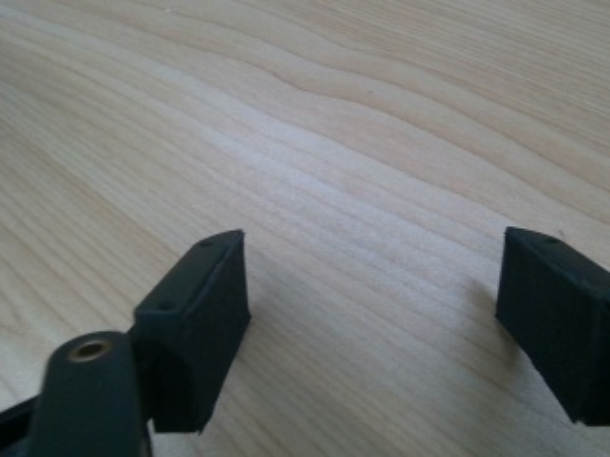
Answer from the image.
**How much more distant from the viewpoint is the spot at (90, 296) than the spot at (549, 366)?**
About 4.4 cm further away.

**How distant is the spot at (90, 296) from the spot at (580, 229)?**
The distance is about 13.8 cm.

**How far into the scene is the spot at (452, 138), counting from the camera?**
13.2 cm, roughly.

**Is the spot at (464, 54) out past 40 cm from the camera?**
No

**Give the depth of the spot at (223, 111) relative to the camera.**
14.4 cm.

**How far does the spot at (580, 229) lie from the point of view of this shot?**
Somewhere near 11.3 cm.

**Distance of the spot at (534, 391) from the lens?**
Roughly 9.4 cm.

